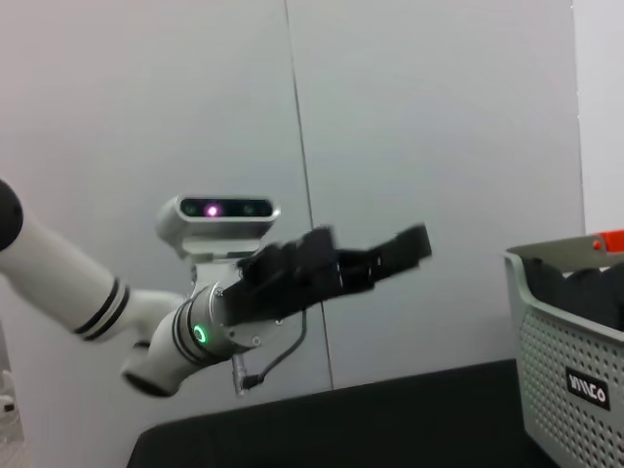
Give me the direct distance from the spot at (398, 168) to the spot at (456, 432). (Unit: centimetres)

34.9 cm

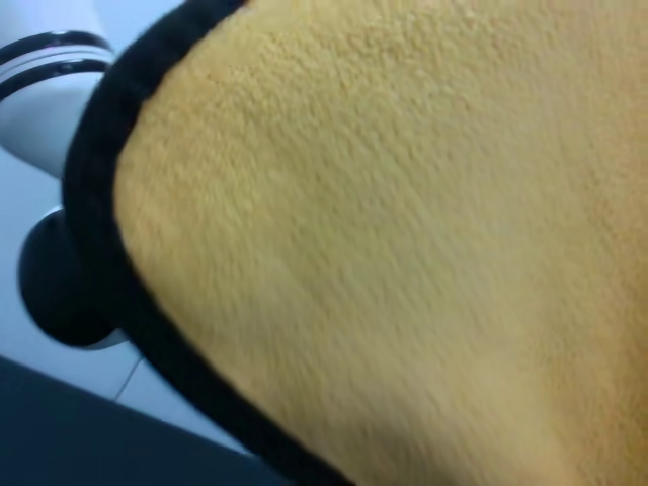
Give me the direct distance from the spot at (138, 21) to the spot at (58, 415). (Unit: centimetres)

37.9 cm

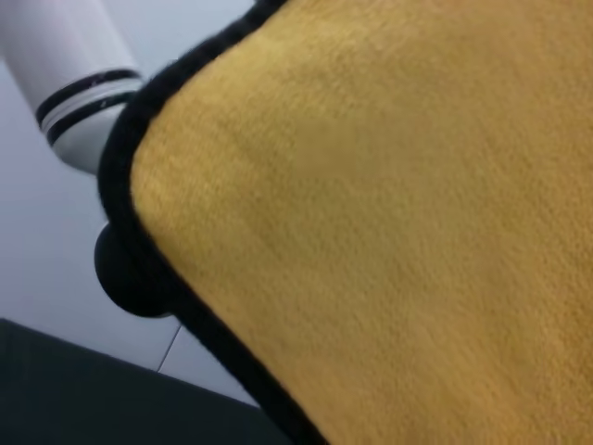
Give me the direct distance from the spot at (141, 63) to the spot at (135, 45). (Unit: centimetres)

1.9 cm

